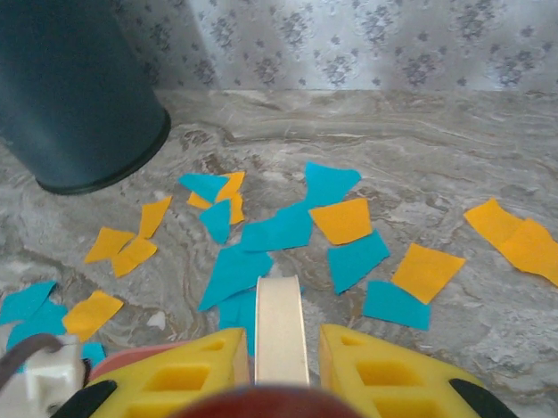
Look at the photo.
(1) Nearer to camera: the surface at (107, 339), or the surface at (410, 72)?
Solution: the surface at (107, 339)
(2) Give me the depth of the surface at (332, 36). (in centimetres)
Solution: approximately 48.8 centimeters
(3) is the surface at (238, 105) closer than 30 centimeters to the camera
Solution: no
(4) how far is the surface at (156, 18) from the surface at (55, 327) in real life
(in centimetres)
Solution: approximately 46.8 centimeters
